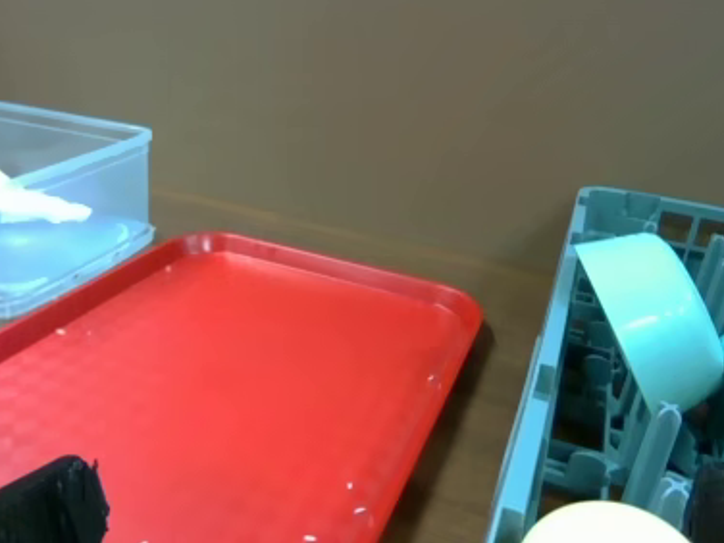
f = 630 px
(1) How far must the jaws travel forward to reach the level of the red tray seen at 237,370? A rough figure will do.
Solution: 29 cm
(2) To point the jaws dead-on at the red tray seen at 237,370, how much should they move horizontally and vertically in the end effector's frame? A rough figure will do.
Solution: 11 cm to the left, 18 cm down
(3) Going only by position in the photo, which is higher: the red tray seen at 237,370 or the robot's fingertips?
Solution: the red tray seen at 237,370
